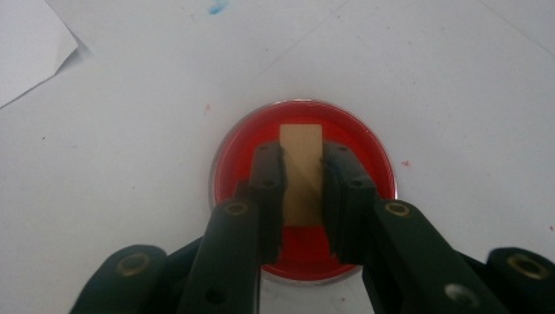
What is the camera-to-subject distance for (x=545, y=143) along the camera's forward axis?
14.7 cm

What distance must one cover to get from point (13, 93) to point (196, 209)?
10.7cm

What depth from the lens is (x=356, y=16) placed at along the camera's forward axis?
0.16 metres

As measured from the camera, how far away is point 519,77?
0.513 ft

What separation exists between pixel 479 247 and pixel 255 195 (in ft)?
0.39

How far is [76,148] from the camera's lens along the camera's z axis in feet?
0.43

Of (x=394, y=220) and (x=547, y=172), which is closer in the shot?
(x=394, y=220)

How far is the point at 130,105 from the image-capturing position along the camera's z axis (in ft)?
0.46

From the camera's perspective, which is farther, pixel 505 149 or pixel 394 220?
pixel 505 149

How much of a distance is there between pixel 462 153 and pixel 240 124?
0.11 m

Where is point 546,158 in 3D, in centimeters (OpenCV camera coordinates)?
(13.8, 0.1, 14.5)

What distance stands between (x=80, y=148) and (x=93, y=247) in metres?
0.05

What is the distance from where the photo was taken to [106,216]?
12.5cm

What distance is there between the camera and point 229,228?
0.216ft

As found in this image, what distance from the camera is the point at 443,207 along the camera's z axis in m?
0.14

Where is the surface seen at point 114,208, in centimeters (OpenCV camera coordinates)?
(-7.2, 2.3, 12.6)
